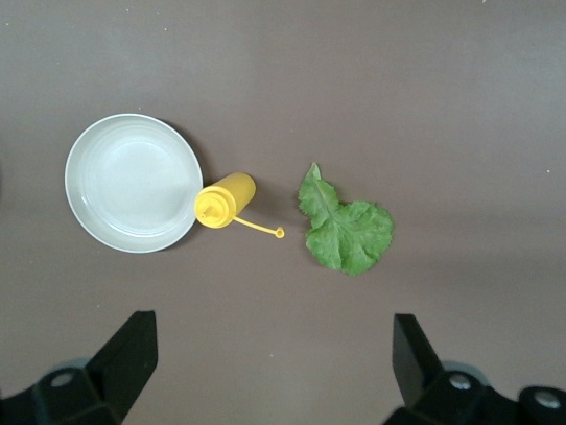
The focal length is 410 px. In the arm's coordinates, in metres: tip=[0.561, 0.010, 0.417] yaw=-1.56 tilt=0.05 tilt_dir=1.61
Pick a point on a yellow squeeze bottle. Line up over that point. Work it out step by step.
Yellow squeeze bottle: pixel (220, 201)
Spot straight below the gripper: (308, 184)
Offset right in the picture ≈ -0.091 m
Offset up in the picture ≈ 0.002 m
Picture right, in the arm's axes = (cos(yaw), sin(yaw)) = (cos(-1.56), sin(-1.56)) = (0.011, -1.000)
Picture up, in the arm's axes = (-sin(yaw), cos(yaw)) = (1.000, 0.011)
Move = offset right × picture right + offset up × picture up = -0.091 × (0.011, -1.000) + 0.002 × (1.000, 0.011) = (0.001, 0.091) m
New position = tip + move = (0.561, 0.010) + (0.001, 0.091) = (0.562, 0.101) m
Length of the move = √(0.001² + 0.091²) = 0.091 m
Already lined up (within 0.02 m)? 0.091 ≥ 0.02, so no
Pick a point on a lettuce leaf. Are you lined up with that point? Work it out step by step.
Lettuce leaf: pixel (350, 236)
Spot straight below the gripper: (308, 184)
Offset right in the picture ≈ 0.057 m
Offset up in the picture ≈ -0.075 m
Picture right, in the arm's axes = (cos(yaw), sin(yaw)) = (cos(-1.56), sin(-1.56)) = (0.011, -1.000)
Picture up, in the arm's axes = (-sin(yaw), cos(yaw)) = (1.000, 0.011)
Move = offset right × picture right + offset up × picture up = 0.057 × (0.011, -1.000) + (-0.075) × (1.000, 0.011) = (-0.074, -0.058) m
New position = tip + move = (0.561, 0.010) + (-0.074, -0.058) = (0.487, -0.048) m
Length of the move = √((-0.074)² + (-0.058)²) = 0.094 m
Lined up (within 0.02 m)? 0.094 ≥ 0.02, so no
